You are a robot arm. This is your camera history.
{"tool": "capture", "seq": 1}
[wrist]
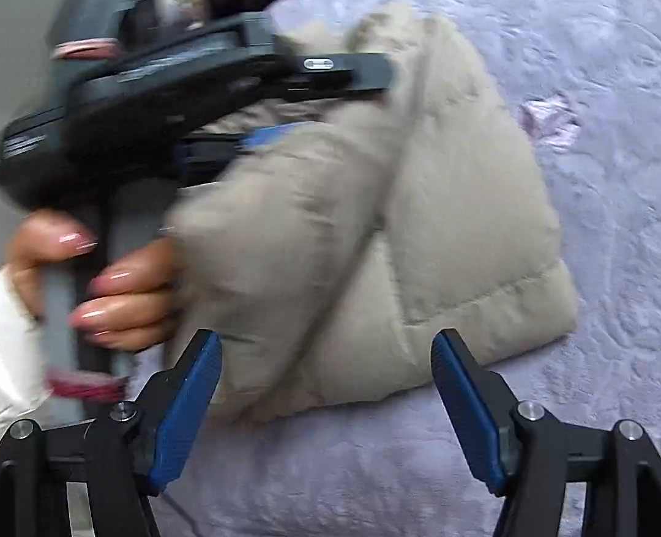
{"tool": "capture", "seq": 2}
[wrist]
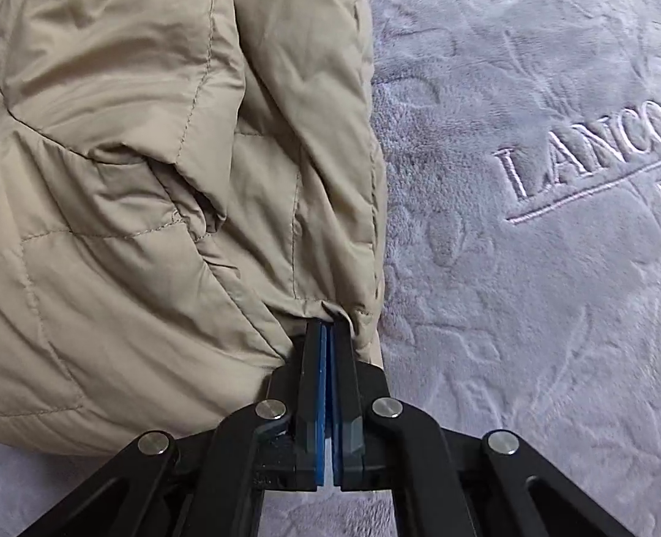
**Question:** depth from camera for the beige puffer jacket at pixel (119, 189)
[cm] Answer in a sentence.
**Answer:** Its depth is about 8.7 centimetres.

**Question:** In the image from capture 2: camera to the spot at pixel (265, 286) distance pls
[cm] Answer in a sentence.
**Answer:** I'd estimate 11.2 centimetres.

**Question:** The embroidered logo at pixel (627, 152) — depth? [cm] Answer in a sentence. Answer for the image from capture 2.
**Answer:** That's 14.0 centimetres.

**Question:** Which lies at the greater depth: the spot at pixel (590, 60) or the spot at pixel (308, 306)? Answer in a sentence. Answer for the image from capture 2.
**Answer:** That would be the spot at pixel (590, 60).

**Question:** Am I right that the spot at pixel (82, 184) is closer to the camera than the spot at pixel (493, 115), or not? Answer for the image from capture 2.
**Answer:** yes

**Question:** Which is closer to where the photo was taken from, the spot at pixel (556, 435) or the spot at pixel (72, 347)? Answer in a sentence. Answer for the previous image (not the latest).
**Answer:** The spot at pixel (556, 435) is nearer the lens.

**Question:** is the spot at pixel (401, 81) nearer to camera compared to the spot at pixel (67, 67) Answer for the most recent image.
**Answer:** no

